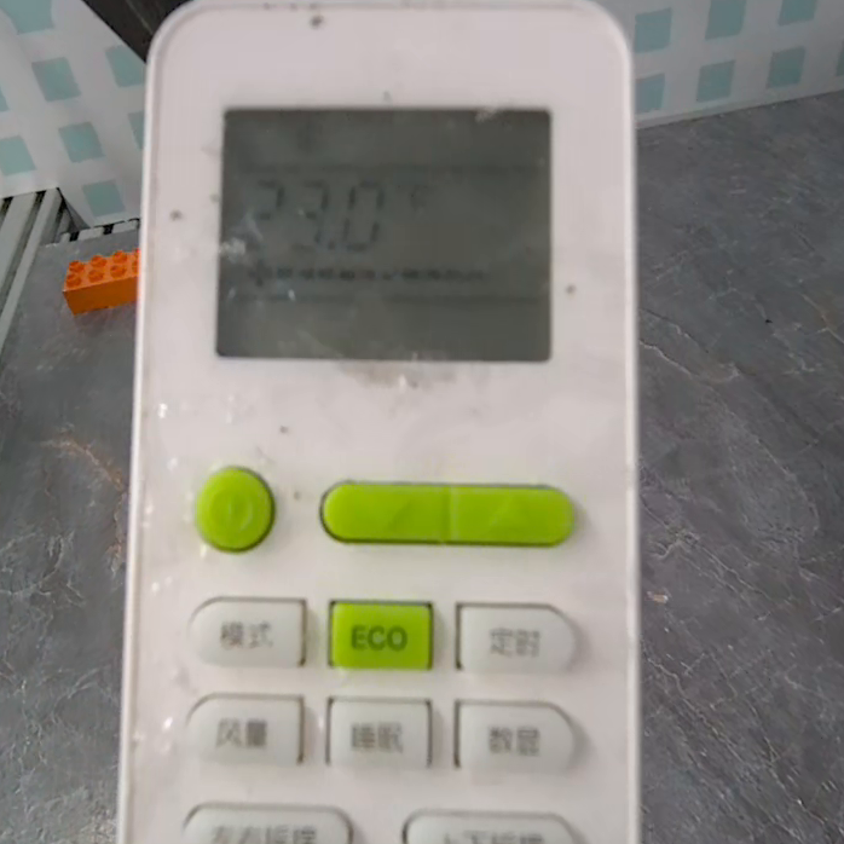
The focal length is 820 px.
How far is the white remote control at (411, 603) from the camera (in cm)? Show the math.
Actual span ≈ 5.4 cm
Edges: (128, 603), (636, 603)
Span in pixels = 636 - 128 = 508 px
Depth = focal length × actual span / span in pixels = 820 × 5.4 / 508 = 8.7 cm
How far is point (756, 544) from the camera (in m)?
0.38
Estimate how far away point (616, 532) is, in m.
0.09
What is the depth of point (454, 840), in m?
0.08
